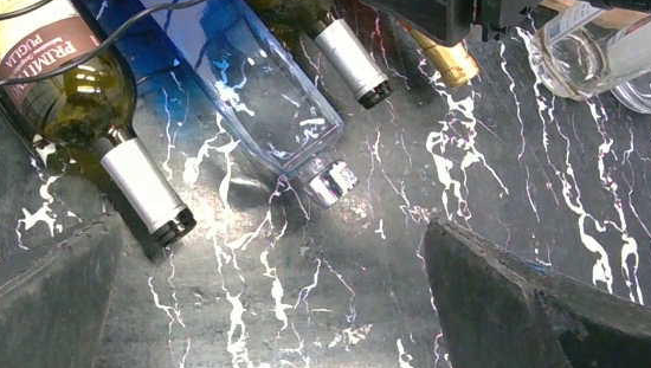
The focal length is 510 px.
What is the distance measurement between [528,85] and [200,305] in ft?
1.244

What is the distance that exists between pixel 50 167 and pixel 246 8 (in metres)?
0.178

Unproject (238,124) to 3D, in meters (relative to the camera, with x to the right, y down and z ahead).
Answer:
(-0.056, -0.038, 0.327)

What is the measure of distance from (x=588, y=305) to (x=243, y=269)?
0.313m

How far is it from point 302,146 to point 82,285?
0.222m

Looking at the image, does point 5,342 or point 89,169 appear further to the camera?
point 89,169

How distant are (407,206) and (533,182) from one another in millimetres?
137

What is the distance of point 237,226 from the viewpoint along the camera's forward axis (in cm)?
38.5

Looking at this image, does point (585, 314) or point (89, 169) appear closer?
point (585, 314)

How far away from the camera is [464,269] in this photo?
0.123 metres

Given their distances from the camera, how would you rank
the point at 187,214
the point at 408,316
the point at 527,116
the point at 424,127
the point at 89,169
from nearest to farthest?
the point at 187,214
the point at 89,169
the point at 408,316
the point at 424,127
the point at 527,116

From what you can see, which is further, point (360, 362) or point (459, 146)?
point (459, 146)

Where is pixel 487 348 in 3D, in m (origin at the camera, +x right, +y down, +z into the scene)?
(0.033, 0.034, 0.111)

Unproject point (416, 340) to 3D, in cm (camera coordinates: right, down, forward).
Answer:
(7.1, 12.4, 41.7)

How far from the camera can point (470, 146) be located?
1.574 feet

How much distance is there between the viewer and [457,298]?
0.420 feet

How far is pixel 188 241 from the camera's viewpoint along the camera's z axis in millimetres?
370

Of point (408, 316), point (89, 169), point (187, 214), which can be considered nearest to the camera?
point (187, 214)

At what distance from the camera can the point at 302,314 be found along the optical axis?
389 mm

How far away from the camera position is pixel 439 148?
18.39 inches

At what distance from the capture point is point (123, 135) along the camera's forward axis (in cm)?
31.5

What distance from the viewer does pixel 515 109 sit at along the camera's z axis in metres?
0.509

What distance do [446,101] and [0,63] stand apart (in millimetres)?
363
